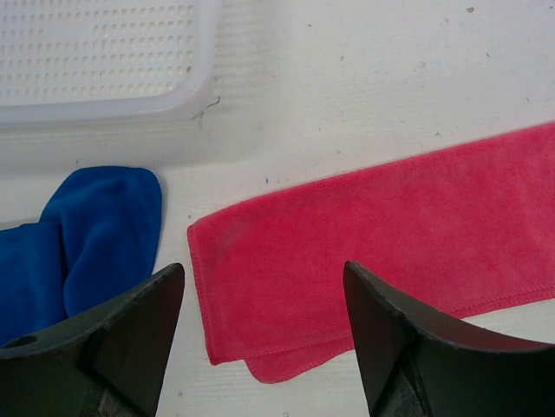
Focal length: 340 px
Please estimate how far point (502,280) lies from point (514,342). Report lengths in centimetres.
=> 25.5
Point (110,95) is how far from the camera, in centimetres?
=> 32.2
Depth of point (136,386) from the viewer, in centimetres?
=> 9.7
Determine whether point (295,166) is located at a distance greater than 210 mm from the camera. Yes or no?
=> Yes
